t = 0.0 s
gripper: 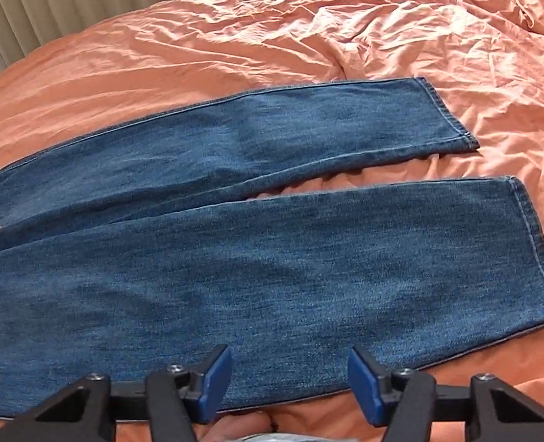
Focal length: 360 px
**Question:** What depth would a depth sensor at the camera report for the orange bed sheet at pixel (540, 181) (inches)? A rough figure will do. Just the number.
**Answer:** 13

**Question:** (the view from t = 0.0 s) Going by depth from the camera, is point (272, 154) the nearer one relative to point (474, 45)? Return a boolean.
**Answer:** true

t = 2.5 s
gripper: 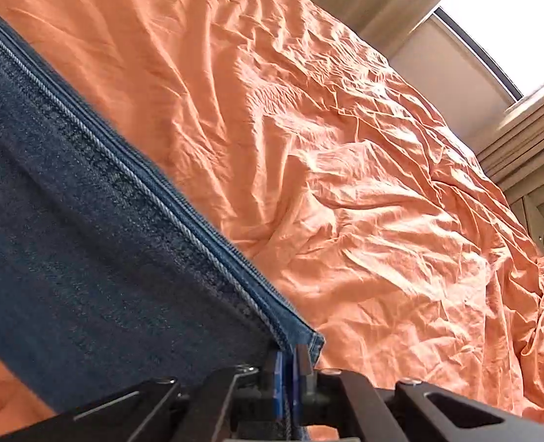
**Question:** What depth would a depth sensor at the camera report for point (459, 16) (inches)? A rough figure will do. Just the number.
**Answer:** 51

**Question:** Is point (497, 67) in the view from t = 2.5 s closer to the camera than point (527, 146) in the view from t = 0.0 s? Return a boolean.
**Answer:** false

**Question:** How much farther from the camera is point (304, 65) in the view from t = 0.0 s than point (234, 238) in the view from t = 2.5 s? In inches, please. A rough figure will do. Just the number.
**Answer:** 6

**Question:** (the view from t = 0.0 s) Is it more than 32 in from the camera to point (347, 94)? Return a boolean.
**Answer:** false

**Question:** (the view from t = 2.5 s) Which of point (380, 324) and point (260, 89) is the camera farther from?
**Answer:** point (260, 89)

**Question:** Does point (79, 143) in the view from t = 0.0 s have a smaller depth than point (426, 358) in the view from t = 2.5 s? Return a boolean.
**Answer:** false

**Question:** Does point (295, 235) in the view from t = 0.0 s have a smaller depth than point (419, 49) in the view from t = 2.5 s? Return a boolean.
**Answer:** true

